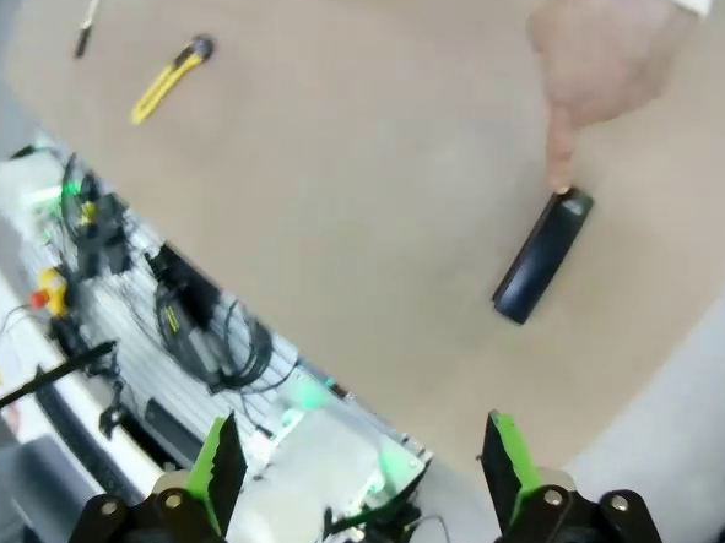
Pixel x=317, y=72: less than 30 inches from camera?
Yes
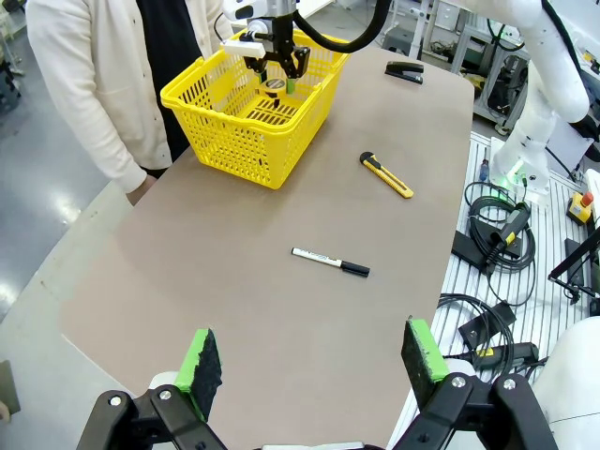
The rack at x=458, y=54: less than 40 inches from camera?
No
